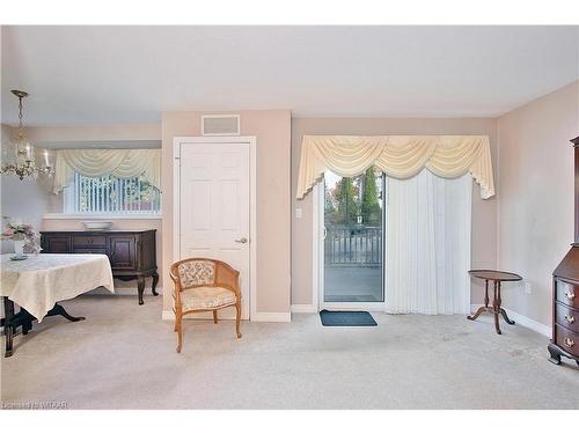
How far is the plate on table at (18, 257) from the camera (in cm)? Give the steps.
Endpoints: (10, 257), (27, 257)
True size ~ 17.8 cm
Apparent size = 27 - 10 = 17 px
Focal length ~ 330 px
Distance from the camera = focal length * true size / apparent size = 330 * 17.8 / 17 = 345.5 cm
